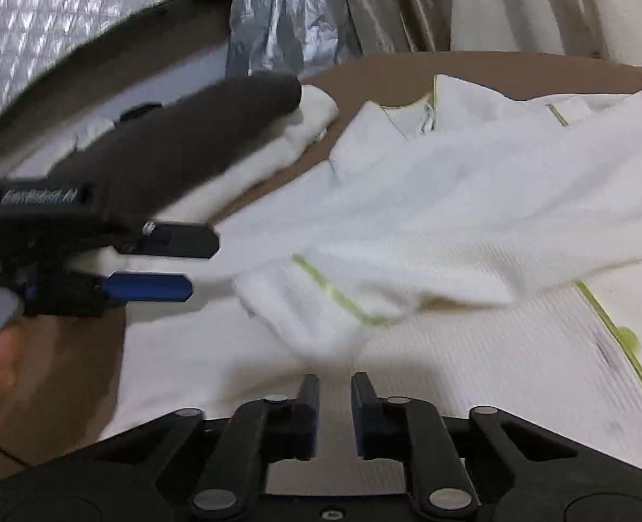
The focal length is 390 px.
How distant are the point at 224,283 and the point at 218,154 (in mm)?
134

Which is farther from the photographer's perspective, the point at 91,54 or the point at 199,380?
the point at 91,54

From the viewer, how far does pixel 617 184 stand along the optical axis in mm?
209

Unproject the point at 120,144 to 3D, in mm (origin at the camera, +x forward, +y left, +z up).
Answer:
(341, 189, 113)

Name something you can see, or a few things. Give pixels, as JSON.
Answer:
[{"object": "quilted silver cover", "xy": [16, 2]}, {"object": "trimmed sleeve", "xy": [337, 298]}]

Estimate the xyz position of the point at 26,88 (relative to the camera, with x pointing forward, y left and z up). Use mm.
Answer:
(642, 631, 386)

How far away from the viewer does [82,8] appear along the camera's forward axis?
640 mm

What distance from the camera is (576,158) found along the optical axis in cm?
24.2

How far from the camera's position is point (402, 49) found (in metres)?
1.10

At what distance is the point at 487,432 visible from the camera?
75mm

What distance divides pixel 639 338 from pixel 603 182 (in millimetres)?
119

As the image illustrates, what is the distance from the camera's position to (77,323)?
1.156 feet

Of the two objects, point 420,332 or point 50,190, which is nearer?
point 50,190

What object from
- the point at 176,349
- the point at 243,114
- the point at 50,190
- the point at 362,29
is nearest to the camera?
the point at 50,190

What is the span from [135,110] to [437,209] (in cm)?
75.5

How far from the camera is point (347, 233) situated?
0.28 meters

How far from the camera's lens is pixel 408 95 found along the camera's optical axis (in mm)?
478

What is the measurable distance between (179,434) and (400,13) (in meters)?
1.32
